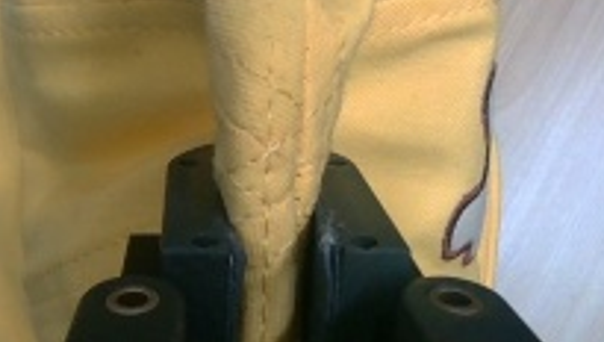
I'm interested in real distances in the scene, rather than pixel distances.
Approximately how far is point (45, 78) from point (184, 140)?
0.035 m

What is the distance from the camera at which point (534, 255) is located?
1.460ft

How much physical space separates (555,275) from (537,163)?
7.5 centimetres

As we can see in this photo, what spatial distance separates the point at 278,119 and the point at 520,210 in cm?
39.4

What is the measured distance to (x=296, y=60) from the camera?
8.6 cm

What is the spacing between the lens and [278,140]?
0.283 ft

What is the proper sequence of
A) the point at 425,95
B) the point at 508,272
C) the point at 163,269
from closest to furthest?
the point at 163,269 → the point at 425,95 → the point at 508,272

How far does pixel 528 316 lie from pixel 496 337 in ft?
1.287

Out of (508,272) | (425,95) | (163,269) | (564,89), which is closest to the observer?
(163,269)

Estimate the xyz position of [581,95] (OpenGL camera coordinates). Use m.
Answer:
(0.187, 0.051, -0.472)

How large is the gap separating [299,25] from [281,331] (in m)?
0.042

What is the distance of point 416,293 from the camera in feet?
0.252

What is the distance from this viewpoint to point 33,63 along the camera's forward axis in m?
0.139

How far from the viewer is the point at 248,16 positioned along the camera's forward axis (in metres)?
0.084

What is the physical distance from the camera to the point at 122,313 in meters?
0.070

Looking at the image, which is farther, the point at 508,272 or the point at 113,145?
the point at 508,272

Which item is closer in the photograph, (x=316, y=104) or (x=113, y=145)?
(x=316, y=104)

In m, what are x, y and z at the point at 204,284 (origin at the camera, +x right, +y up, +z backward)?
(-0.012, -0.014, -0.080)

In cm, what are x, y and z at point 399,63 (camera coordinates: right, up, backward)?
(2.0, 2.3, -14.1)

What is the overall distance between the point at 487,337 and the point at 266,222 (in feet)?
0.103

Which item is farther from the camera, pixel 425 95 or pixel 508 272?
pixel 508 272

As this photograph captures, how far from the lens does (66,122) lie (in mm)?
148

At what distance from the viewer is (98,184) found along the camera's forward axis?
15.3cm
